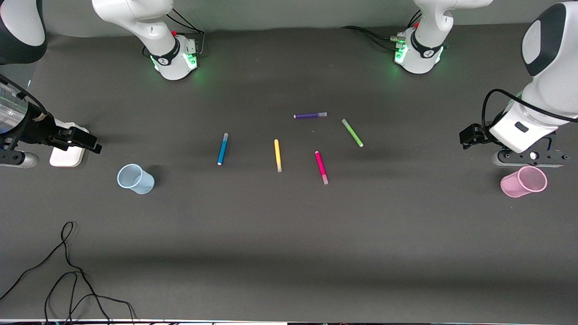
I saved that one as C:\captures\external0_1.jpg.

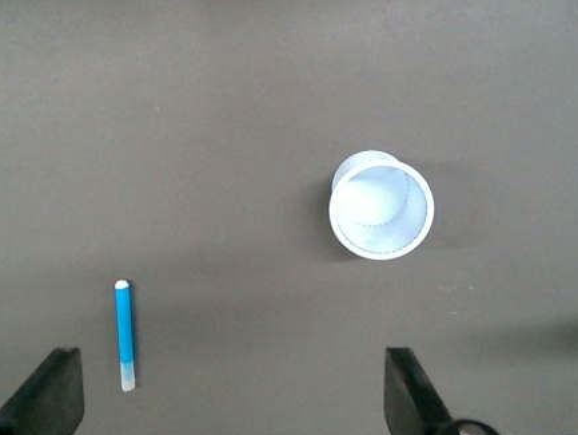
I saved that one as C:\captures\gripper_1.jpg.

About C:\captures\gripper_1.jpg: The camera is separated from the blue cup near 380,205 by fifty-five centimetres.
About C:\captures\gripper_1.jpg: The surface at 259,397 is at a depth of sixty-two centimetres.
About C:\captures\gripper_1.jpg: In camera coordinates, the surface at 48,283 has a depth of fifty-nine centimetres.
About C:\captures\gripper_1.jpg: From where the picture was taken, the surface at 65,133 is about fifty-five centimetres away.
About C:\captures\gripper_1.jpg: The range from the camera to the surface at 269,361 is sixty centimetres.
